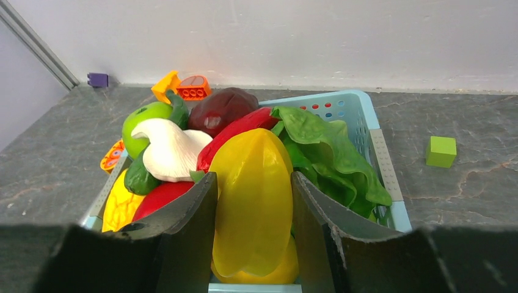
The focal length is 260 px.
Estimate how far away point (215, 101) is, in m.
0.265
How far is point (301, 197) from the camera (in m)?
0.113
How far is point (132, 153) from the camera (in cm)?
29.4
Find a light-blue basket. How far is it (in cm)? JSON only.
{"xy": [346, 105], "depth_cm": 31.1}
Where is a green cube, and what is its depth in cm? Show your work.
Pixel: (441, 149)
Edge pixels: (440, 167), (442, 137)
Apparent size = √((442 - 440)² + (167 - 137)²) = 30 px
True size ≈ 3.4 cm
Depth = focal length · true size / apparent size = 260 · 3.4 / 30 = 29.5 cm
